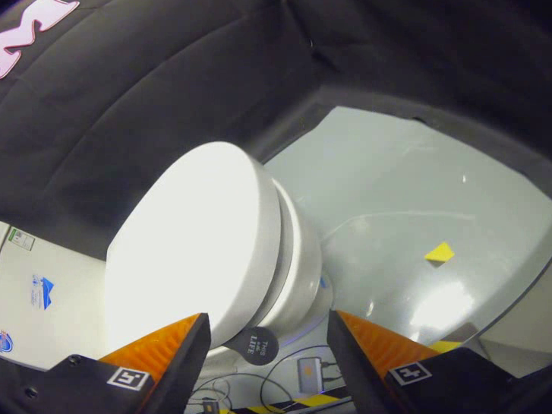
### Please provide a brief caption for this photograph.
White rounded object before a robotic gripper

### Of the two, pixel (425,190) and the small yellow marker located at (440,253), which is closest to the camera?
The small yellow marker located at (440,253)

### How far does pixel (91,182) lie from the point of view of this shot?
29.1 in

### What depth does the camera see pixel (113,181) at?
31.0 in

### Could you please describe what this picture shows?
A gripper with two dark fingers and orange inner surfaces faces a large white rounded object, with black fabric above and a glossy pale grey surface to the right.

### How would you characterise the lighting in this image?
The lighting is uneven, with an overexposed white object, a bright reflection on the glossy surface and dark areas along the top.

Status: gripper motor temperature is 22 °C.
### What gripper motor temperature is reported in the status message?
The reported gripper motor temperature is 22 °C.

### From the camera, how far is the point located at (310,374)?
14.3 in

